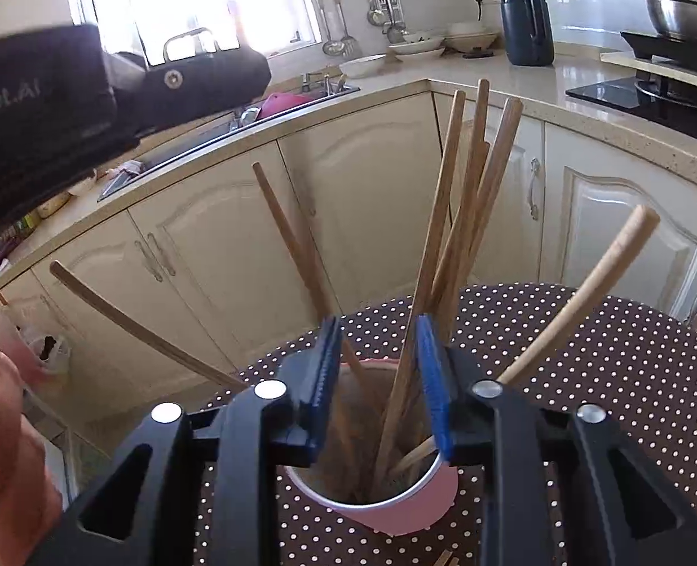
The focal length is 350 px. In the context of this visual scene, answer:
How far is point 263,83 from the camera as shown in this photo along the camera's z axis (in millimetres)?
93

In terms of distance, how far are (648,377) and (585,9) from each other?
3.830 feet

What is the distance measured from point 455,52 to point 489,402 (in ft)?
4.75

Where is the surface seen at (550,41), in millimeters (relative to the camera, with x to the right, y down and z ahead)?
(544, -643, 649)

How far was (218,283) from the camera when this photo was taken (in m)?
0.94

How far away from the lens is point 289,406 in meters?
0.08

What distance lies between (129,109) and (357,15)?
4.733 feet

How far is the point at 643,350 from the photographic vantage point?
216 mm

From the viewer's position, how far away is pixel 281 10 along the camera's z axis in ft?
3.54

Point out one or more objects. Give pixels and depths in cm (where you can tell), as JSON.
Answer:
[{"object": "brown polka-dot cloth", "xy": [659, 397]}, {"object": "pink cup", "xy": [405, 509], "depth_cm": 13.7}]

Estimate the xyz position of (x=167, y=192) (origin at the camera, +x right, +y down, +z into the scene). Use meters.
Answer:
(-0.454, -0.208, 0.756)

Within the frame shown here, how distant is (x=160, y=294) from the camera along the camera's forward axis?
0.90 m

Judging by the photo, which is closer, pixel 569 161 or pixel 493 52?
pixel 569 161

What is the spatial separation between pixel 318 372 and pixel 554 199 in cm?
65.6

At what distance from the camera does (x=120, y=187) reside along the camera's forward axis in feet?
2.56

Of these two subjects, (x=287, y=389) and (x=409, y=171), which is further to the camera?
(x=409, y=171)

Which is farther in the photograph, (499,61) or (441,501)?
(499,61)

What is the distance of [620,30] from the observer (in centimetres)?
58.3
